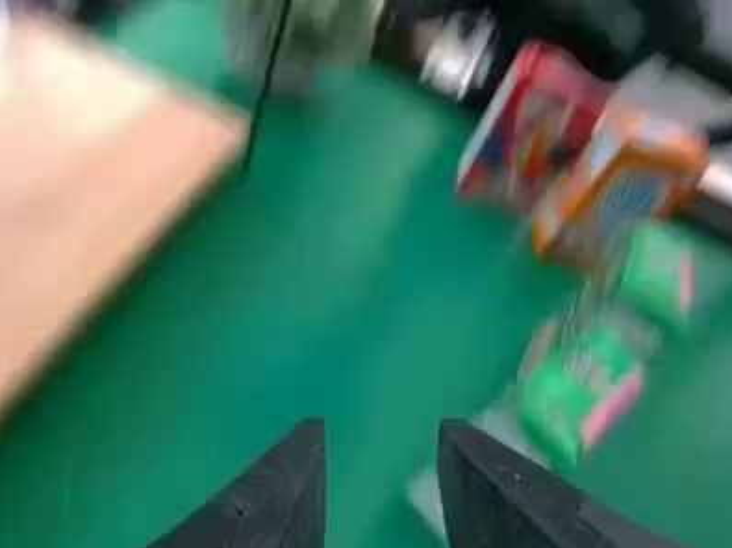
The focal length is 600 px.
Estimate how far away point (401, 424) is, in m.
0.37
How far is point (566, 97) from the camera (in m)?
0.46
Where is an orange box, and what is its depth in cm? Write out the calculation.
Position in the image: (634, 174)
Edge pixels: (576, 161), (652, 218)
Apparent span = sqrt((652 - 576)**2 + (218 - 161)**2) = 95 px
Actual span ~ 7.5 cm
Depth = focal length * actual span / apparent span = 600 * 7.5 / 95 = 47.4 cm
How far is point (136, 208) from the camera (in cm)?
34.9
